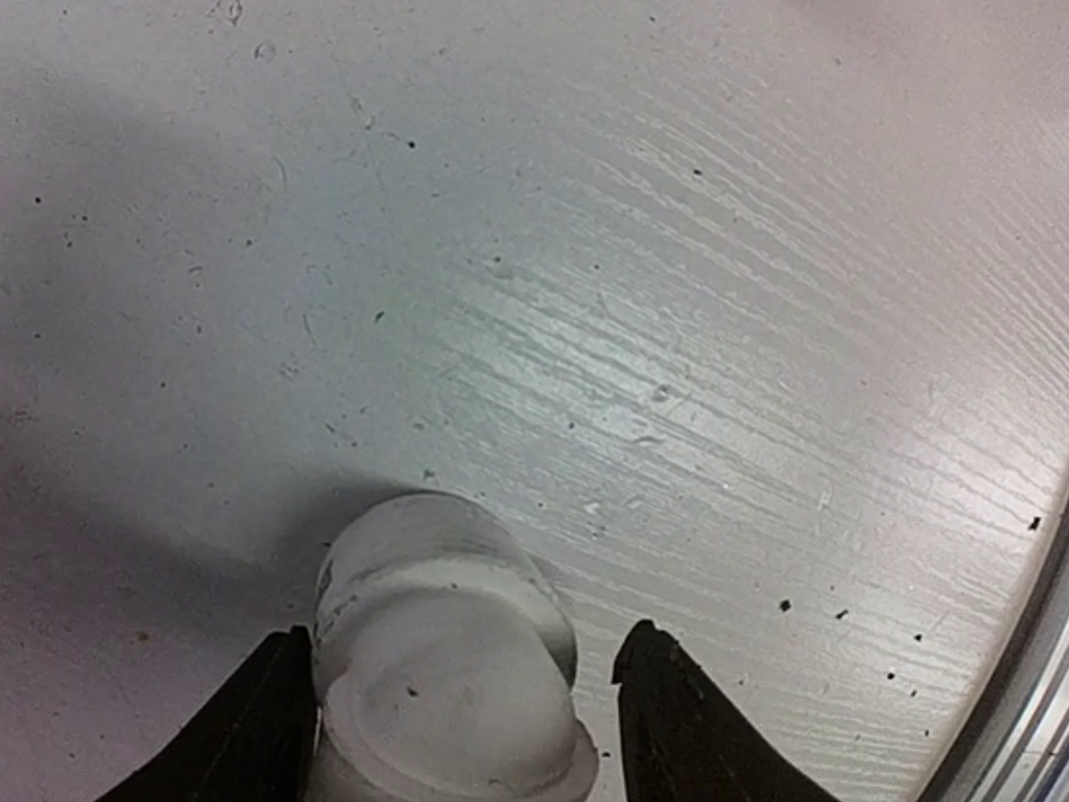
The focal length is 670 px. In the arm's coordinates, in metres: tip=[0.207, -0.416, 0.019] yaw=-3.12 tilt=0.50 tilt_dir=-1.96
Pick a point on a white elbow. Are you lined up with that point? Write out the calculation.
White elbow: pixel (439, 639)
Where the gripper would land: (479, 660)
Offset right in the image ≈ -0.009 m
Offset up in the image ≈ 0.015 m
Image right, in the arm's axes = (cos(yaw), sin(yaw)) = (cos(-3.12), sin(-3.12)) = (-1.000, -0.022)
Image up, in the arm's axes = (-sin(yaw), cos(yaw)) = (0.022, -1.000)
Move = offset right · image right + offset up · image up = -0.009 · (-1.000, -0.022) + 0.015 · (0.022, -1.000) = (0.009, -0.015) m
New position = tip + move = (0.207, -0.416) + (0.009, -0.015) = (0.216, -0.431) m
Length of the move = √(0.009² + (-0.015)²) = 0.017 m
Lined up (within 0.02 m)? 0.017 < 0.02, so yes
